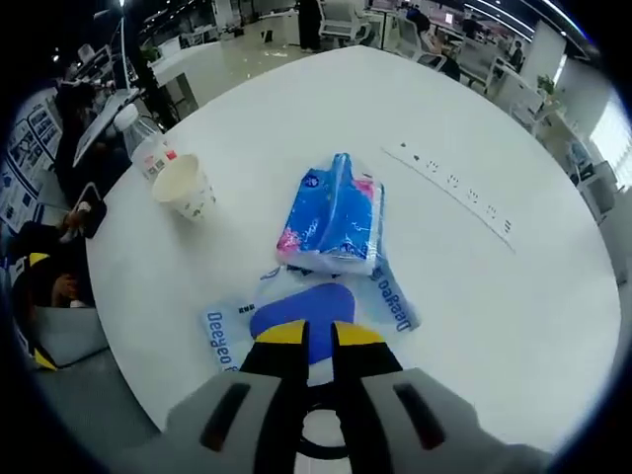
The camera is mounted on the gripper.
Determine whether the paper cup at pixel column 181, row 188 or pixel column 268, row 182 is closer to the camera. paper cup at pixel column 181, row 188
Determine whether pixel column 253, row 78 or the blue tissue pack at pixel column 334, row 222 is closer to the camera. blue tissue pack at pixel column 334, row 222
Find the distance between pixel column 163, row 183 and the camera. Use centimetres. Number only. 19.5
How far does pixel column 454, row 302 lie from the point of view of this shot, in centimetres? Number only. 20.0
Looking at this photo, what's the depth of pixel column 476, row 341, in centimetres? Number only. 17.5
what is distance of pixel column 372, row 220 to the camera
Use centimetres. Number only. 22.6
